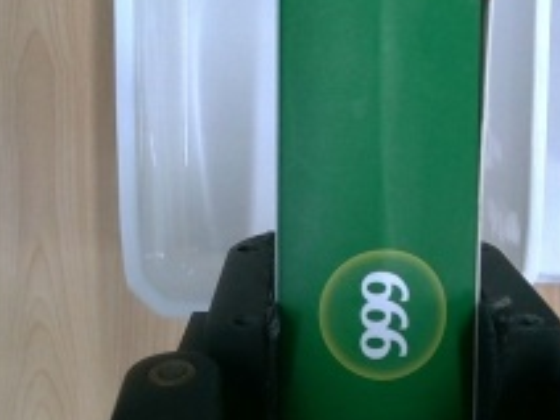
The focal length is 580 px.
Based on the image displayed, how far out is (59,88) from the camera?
0.35 meters

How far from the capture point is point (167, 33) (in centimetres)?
35.1

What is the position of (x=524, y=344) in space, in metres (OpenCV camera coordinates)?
(0.032, 0.018, 0.072)

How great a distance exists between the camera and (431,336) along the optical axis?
0.252ft

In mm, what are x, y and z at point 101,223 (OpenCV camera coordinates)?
(-107, 8, 353)

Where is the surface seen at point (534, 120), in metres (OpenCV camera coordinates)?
(0.109, -0.038, 0.242)

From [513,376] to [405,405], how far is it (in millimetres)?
15

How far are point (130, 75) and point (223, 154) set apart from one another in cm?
13.0

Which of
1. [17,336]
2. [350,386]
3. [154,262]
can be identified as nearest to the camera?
[350,386]

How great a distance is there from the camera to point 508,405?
7.4 cm

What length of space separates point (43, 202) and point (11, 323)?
0.08m

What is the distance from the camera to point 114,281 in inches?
13.97

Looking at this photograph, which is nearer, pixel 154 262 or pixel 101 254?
pixel 154 262

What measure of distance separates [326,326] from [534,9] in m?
0.22

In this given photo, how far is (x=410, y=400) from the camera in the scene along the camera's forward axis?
77 millimetres

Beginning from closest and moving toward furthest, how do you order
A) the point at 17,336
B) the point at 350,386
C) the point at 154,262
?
the point at 350,386
the point at 154,262
the point at 17,336

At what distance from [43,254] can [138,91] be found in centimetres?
16.0

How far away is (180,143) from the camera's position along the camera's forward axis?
35.4cm

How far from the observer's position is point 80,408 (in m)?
0.35

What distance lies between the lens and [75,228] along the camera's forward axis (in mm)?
352

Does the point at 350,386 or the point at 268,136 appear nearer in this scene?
the point at 350,386

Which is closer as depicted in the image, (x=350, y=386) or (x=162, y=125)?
(x=350, y=386)

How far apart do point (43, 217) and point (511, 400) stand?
32.6 cm
